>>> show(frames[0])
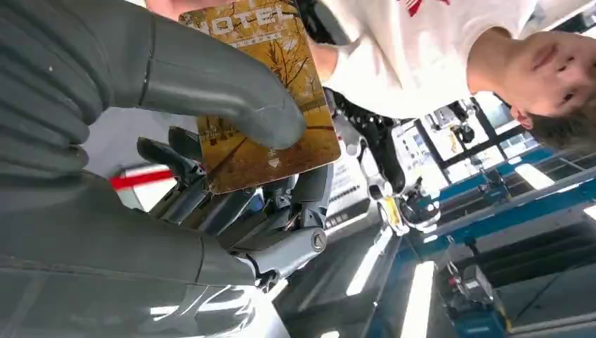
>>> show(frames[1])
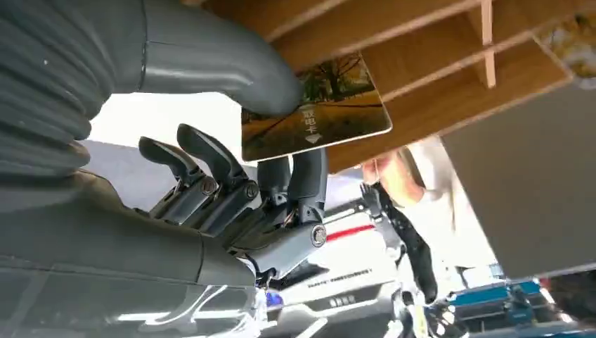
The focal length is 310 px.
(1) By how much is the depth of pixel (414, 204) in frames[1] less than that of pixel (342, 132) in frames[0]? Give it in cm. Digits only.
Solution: 96
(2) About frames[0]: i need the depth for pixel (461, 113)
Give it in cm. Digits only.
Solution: 369
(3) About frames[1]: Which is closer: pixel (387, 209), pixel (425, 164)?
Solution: pixel (425, 164)
